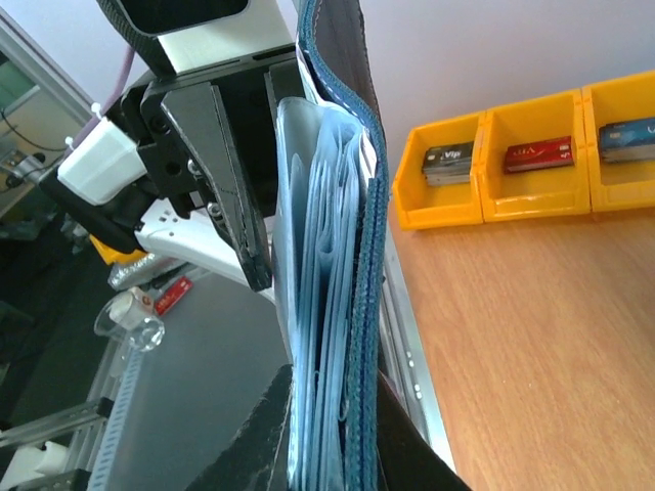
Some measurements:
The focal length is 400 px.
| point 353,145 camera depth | 71 mm |
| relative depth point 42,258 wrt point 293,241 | 3934 mm |
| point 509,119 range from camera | 579 mm |
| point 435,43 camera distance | 587 mm |
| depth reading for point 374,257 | 65 mm |
